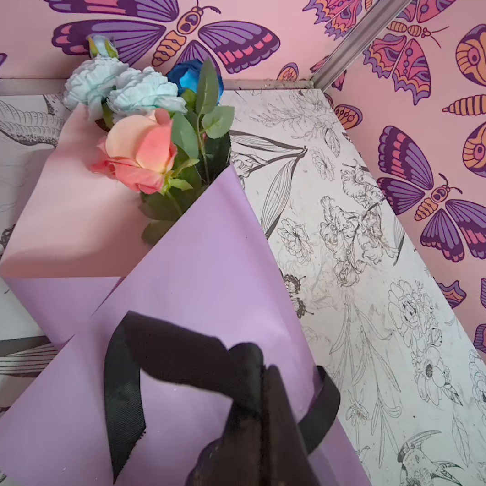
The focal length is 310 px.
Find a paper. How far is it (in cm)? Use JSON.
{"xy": [205, 281], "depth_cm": 27.0}
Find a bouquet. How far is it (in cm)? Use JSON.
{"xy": [163, 118], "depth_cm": 28.3}
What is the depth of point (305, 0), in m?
0.473
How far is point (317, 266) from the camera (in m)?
0.436
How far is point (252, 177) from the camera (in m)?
0.438
